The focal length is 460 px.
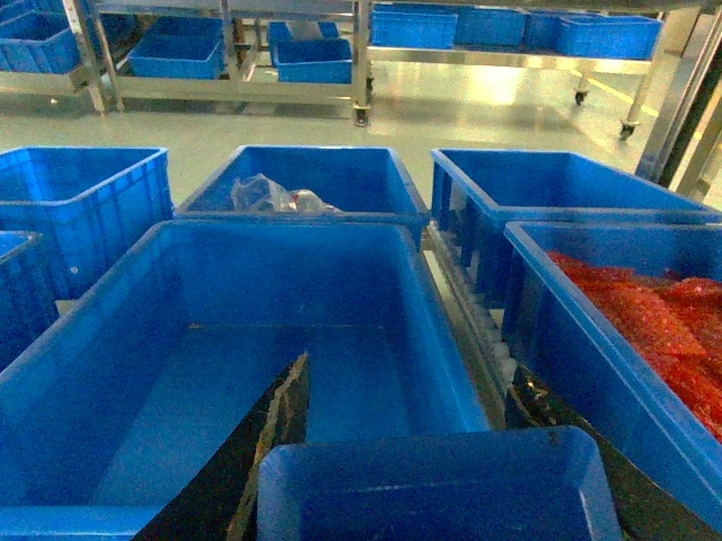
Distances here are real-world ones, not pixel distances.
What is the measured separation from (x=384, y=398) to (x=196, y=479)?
484 mm

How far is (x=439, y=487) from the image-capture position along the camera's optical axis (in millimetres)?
61

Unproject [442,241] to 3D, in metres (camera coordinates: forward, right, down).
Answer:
(0.977, 0.153, -0.085)

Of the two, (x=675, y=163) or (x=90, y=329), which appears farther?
(x=675, y=163)

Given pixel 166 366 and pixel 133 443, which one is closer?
pixel 133 443

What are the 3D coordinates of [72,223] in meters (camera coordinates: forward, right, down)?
(0.664, -0.435, -0.085)

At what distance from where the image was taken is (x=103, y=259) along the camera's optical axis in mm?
738

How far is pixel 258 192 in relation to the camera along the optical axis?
835 millimetres

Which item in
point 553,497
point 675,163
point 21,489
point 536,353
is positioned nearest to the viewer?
point 553,497

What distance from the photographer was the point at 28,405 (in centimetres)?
31.9

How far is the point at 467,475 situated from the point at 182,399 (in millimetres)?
530

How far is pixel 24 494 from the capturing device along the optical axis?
0.32 metres

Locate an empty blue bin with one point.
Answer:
(169, 293)

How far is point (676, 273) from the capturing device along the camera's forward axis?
657mm

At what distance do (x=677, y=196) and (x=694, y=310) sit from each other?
27.8cm

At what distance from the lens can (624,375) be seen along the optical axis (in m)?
0.34

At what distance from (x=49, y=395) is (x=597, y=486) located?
0.39 metres

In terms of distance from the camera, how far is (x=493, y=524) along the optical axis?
62mm
